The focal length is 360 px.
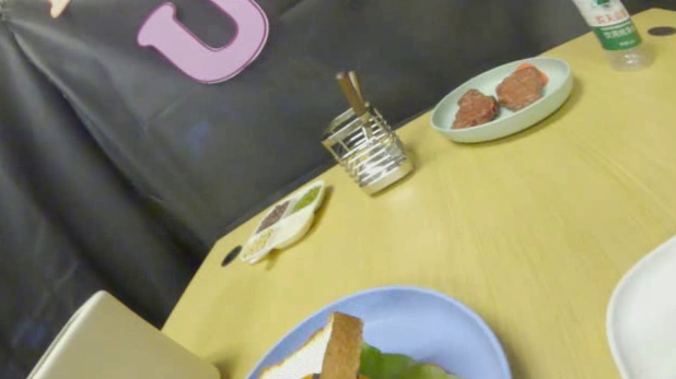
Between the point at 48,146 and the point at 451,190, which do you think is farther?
the point at 48,146

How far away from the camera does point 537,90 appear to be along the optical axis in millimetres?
393

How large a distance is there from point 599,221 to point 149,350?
15.37 inches

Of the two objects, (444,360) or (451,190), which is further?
(451,190)

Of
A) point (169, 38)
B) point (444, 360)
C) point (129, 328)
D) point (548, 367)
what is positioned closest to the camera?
point (548, 367)

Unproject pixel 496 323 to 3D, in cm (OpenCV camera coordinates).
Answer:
(9.7, 9.1, 18.8)

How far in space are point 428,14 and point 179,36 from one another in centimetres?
60.5

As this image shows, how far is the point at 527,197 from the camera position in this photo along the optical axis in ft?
0.899

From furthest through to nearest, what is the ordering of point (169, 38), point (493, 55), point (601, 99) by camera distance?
point (169, 38)
point (493, 55)
point (601, 99)

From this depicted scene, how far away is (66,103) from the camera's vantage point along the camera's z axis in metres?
0.885

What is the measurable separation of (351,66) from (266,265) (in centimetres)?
54.0

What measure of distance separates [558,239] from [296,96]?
2.401ft

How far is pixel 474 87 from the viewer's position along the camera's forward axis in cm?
53.4

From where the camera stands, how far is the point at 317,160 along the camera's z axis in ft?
2.991

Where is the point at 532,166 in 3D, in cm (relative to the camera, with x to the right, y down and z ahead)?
(18.2, -3.1, 30.5)

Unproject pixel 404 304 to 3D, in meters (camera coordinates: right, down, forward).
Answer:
(0.046, 0.090, 0.232)

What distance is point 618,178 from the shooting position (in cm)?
21.5

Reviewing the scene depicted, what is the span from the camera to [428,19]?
0.678 m

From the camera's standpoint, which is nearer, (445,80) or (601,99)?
(601,99)

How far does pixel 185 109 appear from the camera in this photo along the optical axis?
0.892 metres

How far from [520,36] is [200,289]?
90.1cm

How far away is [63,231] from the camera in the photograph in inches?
29.99

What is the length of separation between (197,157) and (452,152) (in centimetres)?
74.3
